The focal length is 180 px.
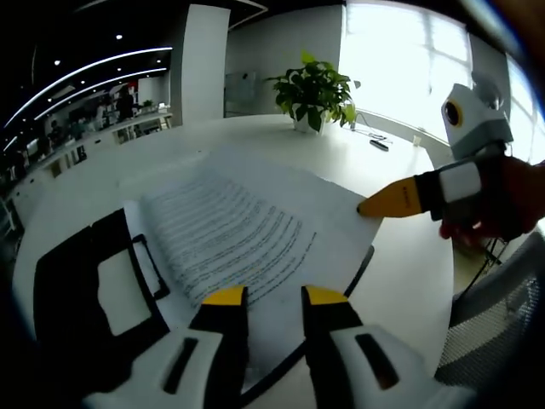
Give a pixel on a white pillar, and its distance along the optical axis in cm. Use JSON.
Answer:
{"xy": [205, 60], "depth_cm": 188.1}

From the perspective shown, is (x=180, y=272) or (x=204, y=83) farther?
(x=204, y=83)

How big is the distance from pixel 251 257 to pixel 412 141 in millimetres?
2271

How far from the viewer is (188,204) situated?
0.230 meters

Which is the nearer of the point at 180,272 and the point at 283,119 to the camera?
the point at 180,272

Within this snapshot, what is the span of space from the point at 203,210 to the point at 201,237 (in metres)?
0.050

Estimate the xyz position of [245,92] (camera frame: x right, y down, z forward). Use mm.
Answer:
(-523, -2017, 2749)

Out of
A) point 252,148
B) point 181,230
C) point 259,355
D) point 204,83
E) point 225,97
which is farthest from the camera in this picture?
point 225,97

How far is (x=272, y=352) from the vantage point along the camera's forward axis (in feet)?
0.320

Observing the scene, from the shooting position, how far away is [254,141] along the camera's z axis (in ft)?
1.811

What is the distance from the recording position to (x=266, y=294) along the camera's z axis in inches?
5.39

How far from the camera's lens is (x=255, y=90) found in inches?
107.49

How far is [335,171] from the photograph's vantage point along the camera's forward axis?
15.48 inches

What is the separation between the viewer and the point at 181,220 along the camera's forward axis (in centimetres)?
20.4

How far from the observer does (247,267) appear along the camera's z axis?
15.8 centimetres

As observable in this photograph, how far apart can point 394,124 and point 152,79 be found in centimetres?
706.5

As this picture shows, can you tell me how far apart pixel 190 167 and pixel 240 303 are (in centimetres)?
35.7

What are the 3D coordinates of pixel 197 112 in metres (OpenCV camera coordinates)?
(-1.183, -1.411, 2.292)
